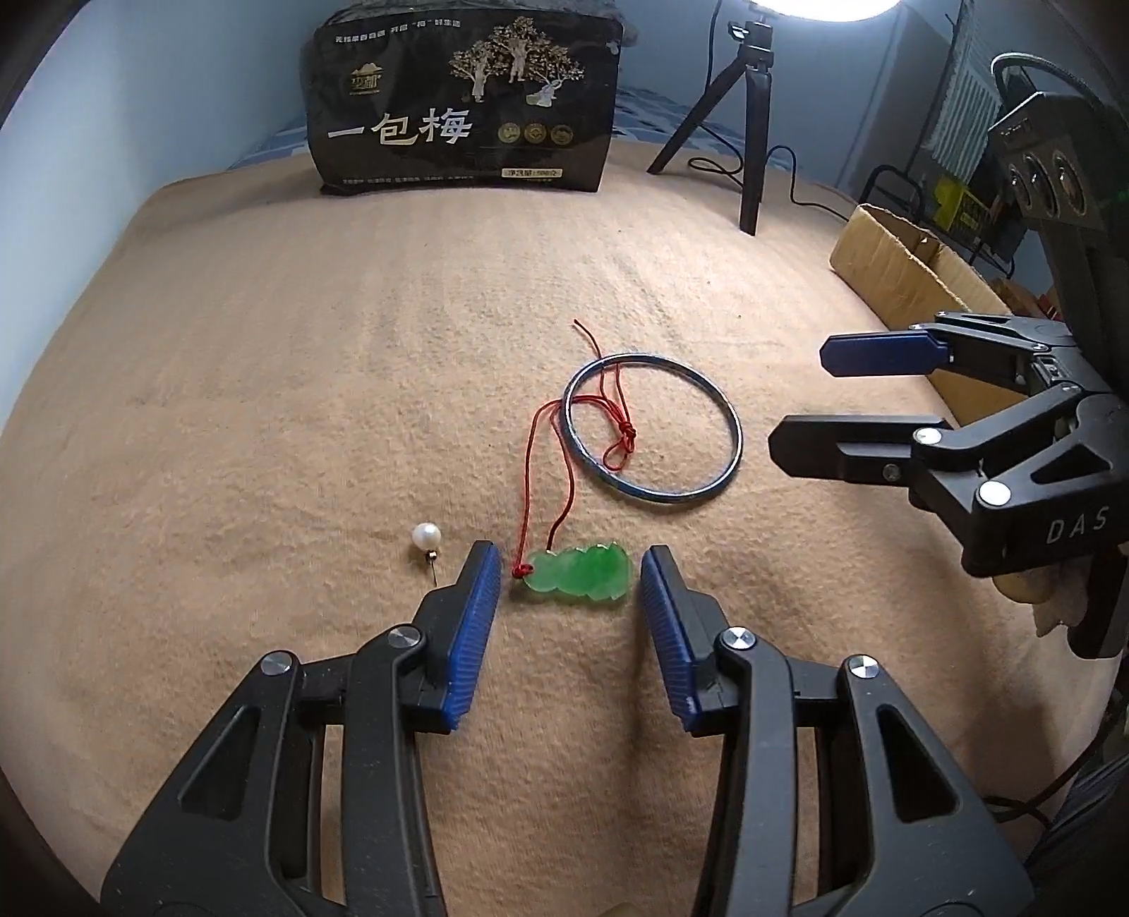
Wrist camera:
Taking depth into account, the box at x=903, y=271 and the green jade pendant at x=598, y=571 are 286 mm apart.
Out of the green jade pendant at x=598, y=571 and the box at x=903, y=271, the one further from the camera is the box.
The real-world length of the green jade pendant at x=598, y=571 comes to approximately 31 mm.
